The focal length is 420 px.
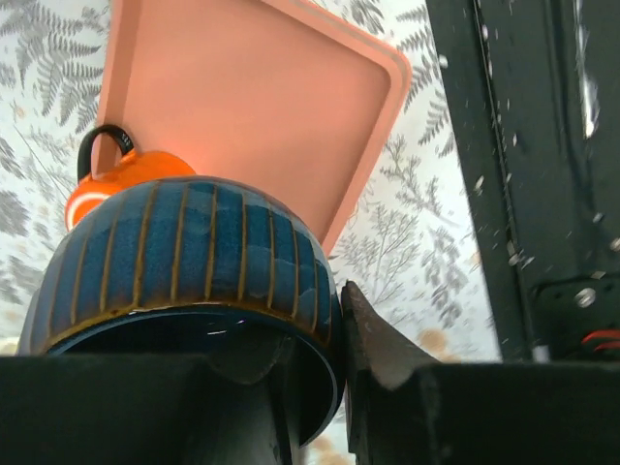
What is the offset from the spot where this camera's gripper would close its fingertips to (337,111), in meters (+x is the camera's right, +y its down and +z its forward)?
(0.018, -0.117, 0.186)

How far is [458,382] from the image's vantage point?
0.03 meters

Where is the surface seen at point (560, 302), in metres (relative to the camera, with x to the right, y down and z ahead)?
(0.227, 0.063, 0.364)

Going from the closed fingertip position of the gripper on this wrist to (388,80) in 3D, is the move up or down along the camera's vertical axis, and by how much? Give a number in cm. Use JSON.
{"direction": "up", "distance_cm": 13.5}

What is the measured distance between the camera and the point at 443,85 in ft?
1.05

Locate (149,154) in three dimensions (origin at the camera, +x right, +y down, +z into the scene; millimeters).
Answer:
(-143, -70, 379)

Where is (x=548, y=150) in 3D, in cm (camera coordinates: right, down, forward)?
(18.9, -6.5, 31.9)

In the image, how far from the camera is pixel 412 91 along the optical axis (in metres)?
0.33

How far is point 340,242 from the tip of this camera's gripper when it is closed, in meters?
0.25

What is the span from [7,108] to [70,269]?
0.44 m

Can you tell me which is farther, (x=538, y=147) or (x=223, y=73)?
(x=223, y=73)

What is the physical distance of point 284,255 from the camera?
10.4 cm

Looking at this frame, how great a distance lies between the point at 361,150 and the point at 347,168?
0.02 m

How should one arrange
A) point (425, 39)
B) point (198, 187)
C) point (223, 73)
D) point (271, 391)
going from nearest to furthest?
point (271, 391) < point (198, 187) < point (425, 39) < point (223, 73)

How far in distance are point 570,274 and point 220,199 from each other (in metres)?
0.35

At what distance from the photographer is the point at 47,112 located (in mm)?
421

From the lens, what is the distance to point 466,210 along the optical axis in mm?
357

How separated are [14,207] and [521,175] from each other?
0.53 m

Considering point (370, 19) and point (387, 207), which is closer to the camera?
point (370, 19)

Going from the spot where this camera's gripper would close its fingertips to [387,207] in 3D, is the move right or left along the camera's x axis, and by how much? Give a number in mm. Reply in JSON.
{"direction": "right", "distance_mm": 66}

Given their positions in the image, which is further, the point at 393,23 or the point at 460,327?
the point at 460,327

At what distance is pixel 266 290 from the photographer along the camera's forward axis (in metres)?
0.10

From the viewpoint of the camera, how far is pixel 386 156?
0.35 metres

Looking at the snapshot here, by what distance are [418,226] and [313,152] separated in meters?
0.12

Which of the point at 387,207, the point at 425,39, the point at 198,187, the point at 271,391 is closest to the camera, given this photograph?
the point at 271,391

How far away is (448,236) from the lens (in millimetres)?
370

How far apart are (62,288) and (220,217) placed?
1.50 inches
